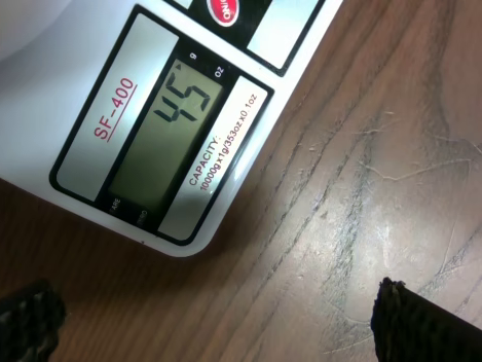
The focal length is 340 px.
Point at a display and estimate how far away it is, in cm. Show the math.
Pixel: (168, 137)
Edges: (135, 203), (201, 74)
Size in pixels = sqrt((201 - 135)^2 + (203 - 74)^2) = 145 px
Real size: about 5.2 cm
Distance = focal length * real size / size in pixels = 340 * 5.2 / 145 = 12.2 cm
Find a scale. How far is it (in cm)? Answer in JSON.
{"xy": [119, 119], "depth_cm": 11.6}
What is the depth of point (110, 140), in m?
0.116
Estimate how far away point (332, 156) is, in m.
0.146
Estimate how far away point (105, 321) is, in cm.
14.5
